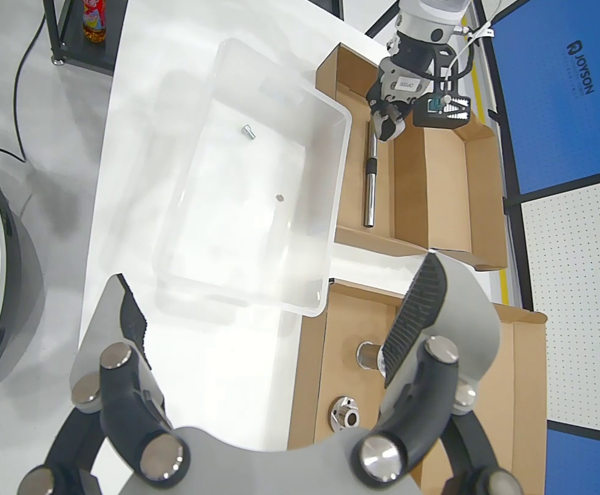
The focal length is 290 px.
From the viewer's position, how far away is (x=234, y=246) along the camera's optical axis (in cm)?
38.7

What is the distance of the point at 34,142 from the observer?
0.775 m

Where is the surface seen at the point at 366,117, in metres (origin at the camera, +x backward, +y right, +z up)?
(-0.559, 0.128, 0.251)

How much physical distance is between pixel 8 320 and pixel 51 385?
1.342 feet

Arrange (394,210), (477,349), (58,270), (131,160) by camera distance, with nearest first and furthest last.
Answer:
(477,349) < (131,160) < (394,210) < (58,270)

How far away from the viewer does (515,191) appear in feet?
4.328

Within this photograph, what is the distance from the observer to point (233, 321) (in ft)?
1.182

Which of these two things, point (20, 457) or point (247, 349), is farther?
point (20, 457)

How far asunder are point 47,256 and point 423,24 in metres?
1.026

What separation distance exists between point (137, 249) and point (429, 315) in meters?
0.314

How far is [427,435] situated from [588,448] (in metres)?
1.329

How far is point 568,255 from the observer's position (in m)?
1.103

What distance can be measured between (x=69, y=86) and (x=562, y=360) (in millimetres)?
1913

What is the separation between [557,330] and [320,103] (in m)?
1.262

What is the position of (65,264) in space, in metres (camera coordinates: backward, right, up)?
(-0.799, -0.685, -0.053)

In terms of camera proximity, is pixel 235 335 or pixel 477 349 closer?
pixel 477 349

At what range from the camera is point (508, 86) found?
1384 millimetres

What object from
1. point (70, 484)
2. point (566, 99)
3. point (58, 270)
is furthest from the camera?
point (566, 99)

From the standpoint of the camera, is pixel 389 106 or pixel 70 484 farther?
pixel 389 106

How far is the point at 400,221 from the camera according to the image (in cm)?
55.8

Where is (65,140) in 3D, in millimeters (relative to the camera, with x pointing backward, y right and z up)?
(-822, -724, 328)

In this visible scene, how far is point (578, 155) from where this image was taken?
1.078m

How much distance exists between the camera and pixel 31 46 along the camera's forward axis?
0.782 m
